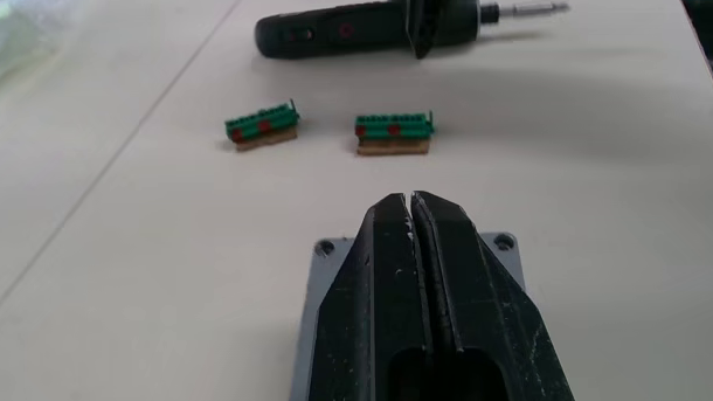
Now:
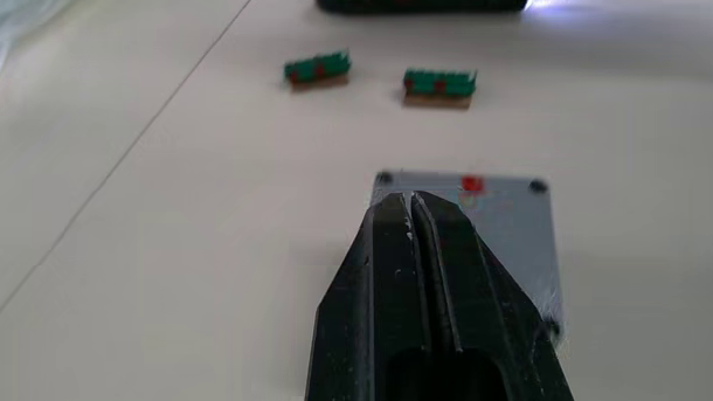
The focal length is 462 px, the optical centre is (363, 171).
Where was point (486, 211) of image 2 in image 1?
hidden
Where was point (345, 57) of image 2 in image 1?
[291, 109]
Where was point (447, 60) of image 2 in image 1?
[400, 102]
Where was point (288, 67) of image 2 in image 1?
[230, 125]
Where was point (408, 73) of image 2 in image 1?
[359, 119]
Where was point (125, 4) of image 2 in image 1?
[61, 73]
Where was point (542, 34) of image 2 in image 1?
[497, 66]
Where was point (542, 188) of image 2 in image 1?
[509, 244]
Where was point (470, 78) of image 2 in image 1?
[426, 120]
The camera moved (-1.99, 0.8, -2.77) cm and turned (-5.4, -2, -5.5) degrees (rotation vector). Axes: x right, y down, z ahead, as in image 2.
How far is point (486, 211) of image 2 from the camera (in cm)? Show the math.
Same point in image 1: hidden, so can't triangulate
Depth ≈ 17.2 cm
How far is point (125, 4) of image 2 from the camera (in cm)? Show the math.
Same point in image 1: (61, 73)
Lens distortion: small
Without the rotation = (61, 73) rotated by (5.4, 2, 5.5) degrees = (88, 1)
Parallax in x = 88 − 125 = -37 px
Pixels from centre = 88 − 363 = -275 px
Depth = (focal length × move right − pixels from centre × move ahead) / parallax = (462 × (-1.99) − (-275) × (-2.77)) / (-37) = (-919.38 − 761.75) / (-37) = -1681.13 / (-37) = 45.4 cm
